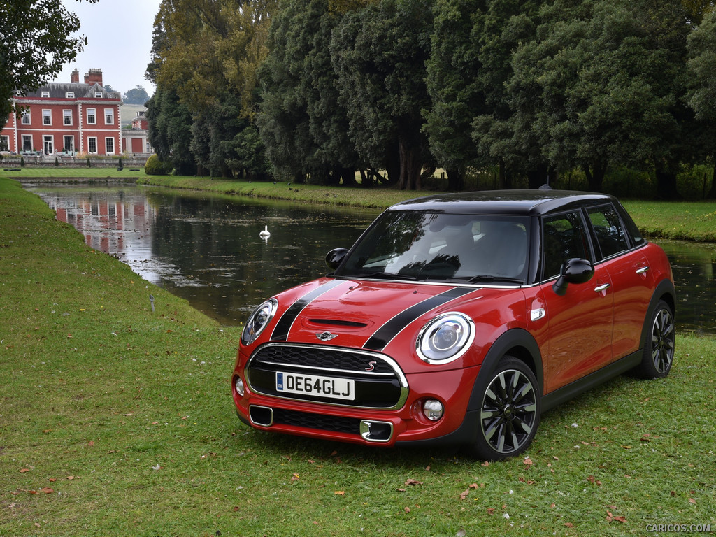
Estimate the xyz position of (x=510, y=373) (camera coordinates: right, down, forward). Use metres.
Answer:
(1.05, 0.72, 5.37)

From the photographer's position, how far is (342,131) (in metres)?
53.7

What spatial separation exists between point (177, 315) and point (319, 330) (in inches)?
281

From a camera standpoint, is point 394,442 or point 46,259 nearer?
point 394,442

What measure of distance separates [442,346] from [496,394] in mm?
556

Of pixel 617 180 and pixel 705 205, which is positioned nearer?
pixel 705 205

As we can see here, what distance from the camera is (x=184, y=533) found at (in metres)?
4.19

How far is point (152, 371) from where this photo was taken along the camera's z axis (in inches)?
312

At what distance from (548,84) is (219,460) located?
32.6 meters

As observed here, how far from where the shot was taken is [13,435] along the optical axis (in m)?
5.93

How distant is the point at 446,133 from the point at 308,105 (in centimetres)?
1718

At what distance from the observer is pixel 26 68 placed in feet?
73.9

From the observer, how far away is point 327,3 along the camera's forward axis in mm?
54750

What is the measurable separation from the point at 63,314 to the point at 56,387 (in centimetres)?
367

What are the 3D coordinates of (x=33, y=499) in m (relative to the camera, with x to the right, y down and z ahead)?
(-1.95, 1.39, 4.68)

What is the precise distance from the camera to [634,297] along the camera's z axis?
7.09 meters

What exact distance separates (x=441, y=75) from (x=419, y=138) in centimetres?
723

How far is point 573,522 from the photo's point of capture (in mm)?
4301

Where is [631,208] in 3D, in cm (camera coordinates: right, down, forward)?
(1134, -248, 3241)

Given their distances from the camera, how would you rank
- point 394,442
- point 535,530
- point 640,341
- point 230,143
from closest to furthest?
point 535,530 < point 394,442 < point 640,341 < point 230,143

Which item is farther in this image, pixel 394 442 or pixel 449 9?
pixel 449 9

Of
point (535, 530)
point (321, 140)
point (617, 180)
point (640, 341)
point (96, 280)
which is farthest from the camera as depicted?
point (321, 140)

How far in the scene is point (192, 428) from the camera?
6.08 metres
